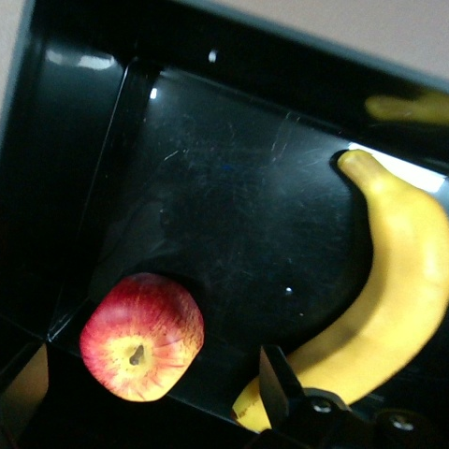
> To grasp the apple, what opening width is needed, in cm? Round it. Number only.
6
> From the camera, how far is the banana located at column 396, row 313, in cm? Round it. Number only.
19
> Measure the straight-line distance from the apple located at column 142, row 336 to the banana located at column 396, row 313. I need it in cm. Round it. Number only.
14
